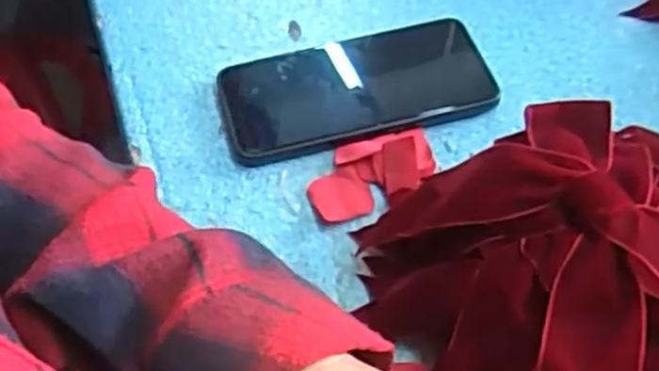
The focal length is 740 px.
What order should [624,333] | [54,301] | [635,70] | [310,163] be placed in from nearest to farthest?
[54,301] < [624,333] < [310,163] < [635,70]

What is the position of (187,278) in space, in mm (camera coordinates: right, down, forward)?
(-45, 29, 231)

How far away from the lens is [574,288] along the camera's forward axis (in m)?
0.313

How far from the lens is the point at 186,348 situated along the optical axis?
0.713ft

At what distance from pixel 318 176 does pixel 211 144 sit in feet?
0.232

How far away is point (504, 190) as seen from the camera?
0.335m

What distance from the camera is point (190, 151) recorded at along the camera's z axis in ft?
1.478

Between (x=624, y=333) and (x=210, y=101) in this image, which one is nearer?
(x=624, y=333)

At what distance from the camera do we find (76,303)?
220 millimetres

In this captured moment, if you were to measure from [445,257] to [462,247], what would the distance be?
0.011m

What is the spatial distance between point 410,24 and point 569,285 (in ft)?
0.796

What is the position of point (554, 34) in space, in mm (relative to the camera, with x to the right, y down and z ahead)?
(148, -99, 505)

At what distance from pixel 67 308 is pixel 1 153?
79 mm

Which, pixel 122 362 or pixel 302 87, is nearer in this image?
pixel 122 362

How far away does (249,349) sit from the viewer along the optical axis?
8.36 inches

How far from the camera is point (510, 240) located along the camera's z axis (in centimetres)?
34.0

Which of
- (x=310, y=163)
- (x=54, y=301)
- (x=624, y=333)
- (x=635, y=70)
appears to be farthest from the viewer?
(x=635, y=70)

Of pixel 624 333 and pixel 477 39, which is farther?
pixel 477 39

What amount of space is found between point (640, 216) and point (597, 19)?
236 millimetres

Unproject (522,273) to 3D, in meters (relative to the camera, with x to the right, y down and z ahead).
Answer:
(0.085, 0.039, 0.332)

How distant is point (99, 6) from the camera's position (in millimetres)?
523

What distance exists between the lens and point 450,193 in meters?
0.351

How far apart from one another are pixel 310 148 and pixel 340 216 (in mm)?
51
